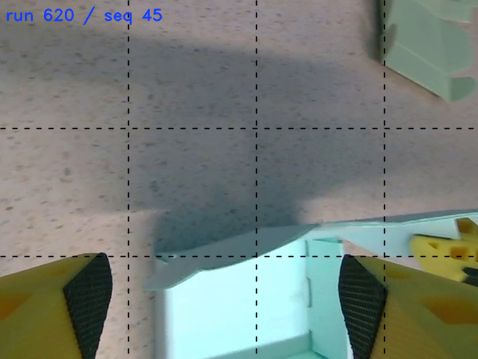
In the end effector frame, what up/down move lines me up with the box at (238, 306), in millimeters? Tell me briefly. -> Shift 175 millimetres down to line up.
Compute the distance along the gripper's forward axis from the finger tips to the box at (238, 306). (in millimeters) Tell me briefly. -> Around 126 millimetres forward.
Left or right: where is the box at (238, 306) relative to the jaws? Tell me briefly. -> Hmm, right.
